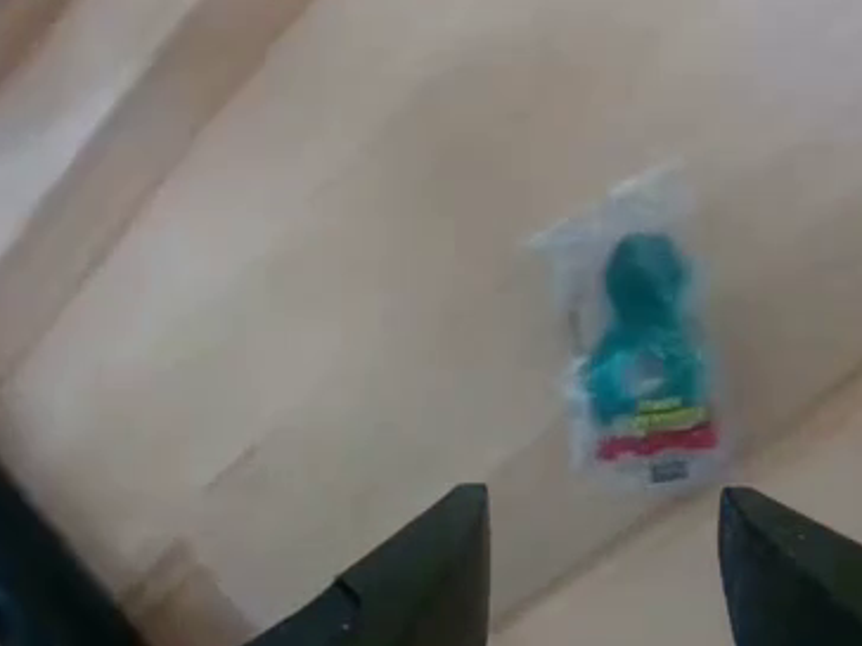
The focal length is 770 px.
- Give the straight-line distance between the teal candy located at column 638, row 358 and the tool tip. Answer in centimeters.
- approx 6.5 centimeters
